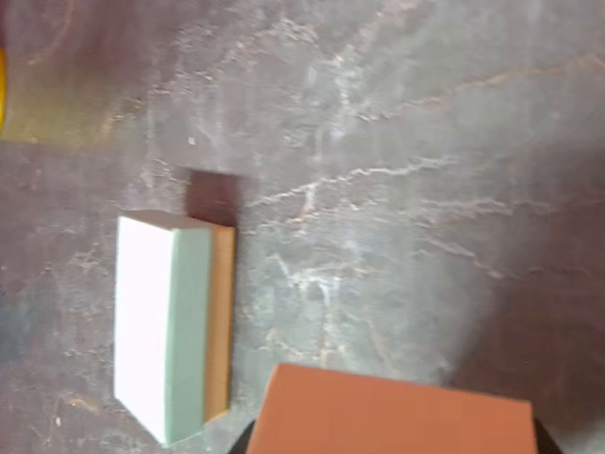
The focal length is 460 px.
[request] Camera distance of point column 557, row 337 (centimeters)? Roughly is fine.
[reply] 11
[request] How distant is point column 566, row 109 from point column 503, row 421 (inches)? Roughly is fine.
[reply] 3
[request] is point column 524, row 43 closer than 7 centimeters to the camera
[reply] No.
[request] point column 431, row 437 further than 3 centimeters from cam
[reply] Yes.
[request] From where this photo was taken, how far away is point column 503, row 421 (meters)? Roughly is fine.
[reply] 0.08
